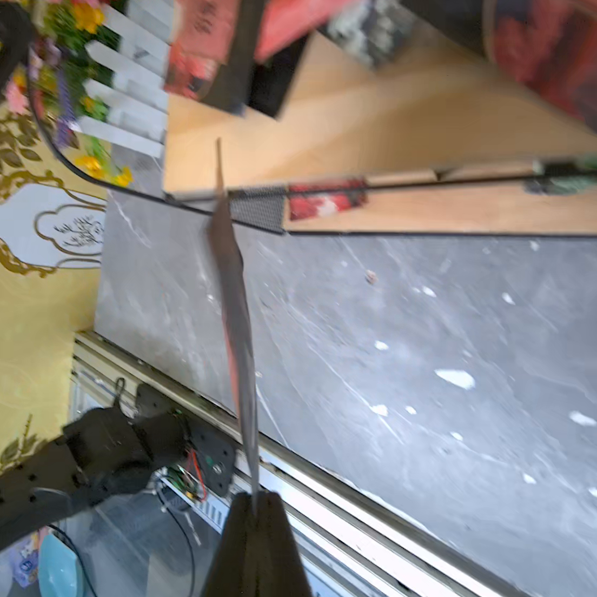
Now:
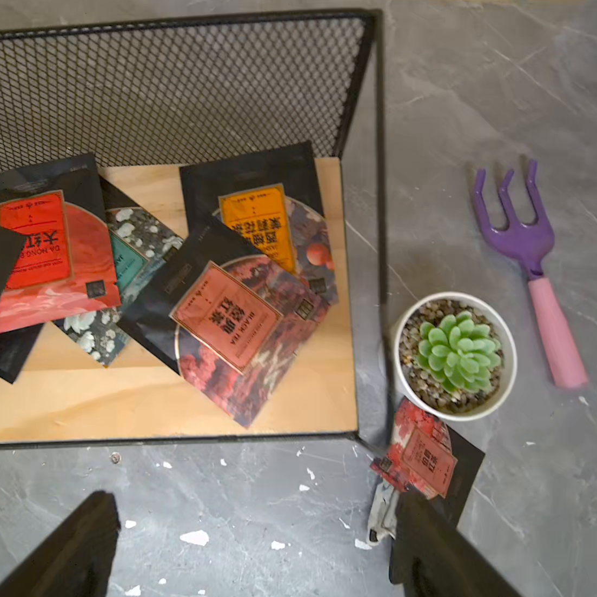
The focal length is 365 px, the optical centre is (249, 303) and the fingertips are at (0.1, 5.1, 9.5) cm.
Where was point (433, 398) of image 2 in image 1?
out of view
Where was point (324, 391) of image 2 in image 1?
out of view
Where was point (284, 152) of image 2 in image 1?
out of view
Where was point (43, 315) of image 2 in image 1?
[309, 21]
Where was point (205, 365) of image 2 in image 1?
[538, 32]
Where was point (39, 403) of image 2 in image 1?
[301, 138]
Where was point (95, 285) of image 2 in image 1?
out of view
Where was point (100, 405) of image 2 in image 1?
[365, 133]
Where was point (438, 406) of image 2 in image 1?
out of view
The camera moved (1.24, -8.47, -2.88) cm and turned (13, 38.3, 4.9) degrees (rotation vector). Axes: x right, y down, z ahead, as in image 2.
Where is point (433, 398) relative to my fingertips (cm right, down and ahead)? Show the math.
In image 1: out of view, so can't triangulate
Depth by eye ≈ 28.7 cm
Right of the camera ≈ 14.4 cm
Down from the camera ≈ 7.0 cm
Offset = (right, down, depth) - fingertips = (14.4, 7.0, 28.7) - (0.1, 5.1, 9.5) = (14.3, 1.9, 19.2) cm
Between the fingers? no
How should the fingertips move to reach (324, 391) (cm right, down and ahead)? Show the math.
In image 1: out of view, so can't triangulate
Depth by eye ≈ 20.2 cm
Right of the camera ≈ 4.1 cm
Down from the camera ≈ 4.5 cm
Offset = (right, down, depth) - fingertips = (4.1, 4.5, 20.2) - (0.1, 5.1, 9.5) = (4.0, -0.6, 10.7) cm
Between the fingers? no
